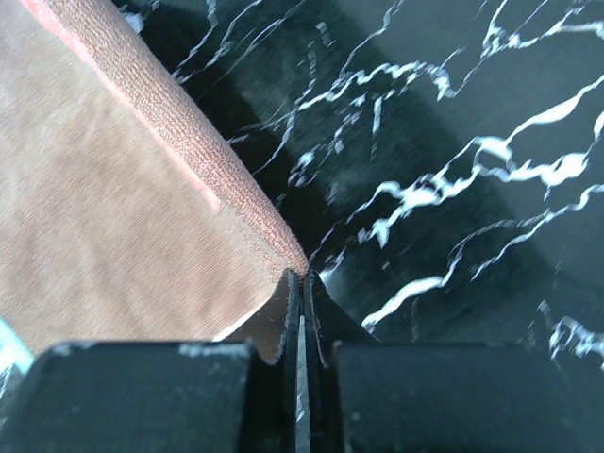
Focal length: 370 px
What's the range from the camera to point (275,335) (cm)? No need to be exact. Don't use digits. eight centimetres
Along the viewing direction, how far away is point (121,304) (cm)? No need to be exact. Don't use digits. twenty-two centimetres
How far is it from point (10,355) over to point (208,22) (cm)? No need to be exact. Don't use digits. twenty-five centimetres
Is point (265,85) out past 8.4 centimetres from the camera? (Y/N) Y
